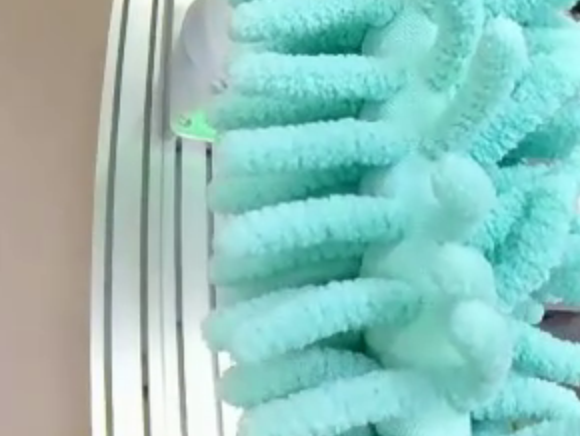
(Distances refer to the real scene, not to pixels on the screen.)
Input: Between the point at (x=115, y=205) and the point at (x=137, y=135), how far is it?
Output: 76 mm.
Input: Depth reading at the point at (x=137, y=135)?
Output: 633 mm.
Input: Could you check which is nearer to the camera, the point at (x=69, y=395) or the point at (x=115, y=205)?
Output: The point at (x=69, y=395).
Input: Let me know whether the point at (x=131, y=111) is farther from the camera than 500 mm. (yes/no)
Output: Yes.
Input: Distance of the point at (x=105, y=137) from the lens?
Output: 608 mm.
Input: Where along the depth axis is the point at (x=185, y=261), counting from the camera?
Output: 613 mm.
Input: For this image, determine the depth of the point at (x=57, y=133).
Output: 457 mm.
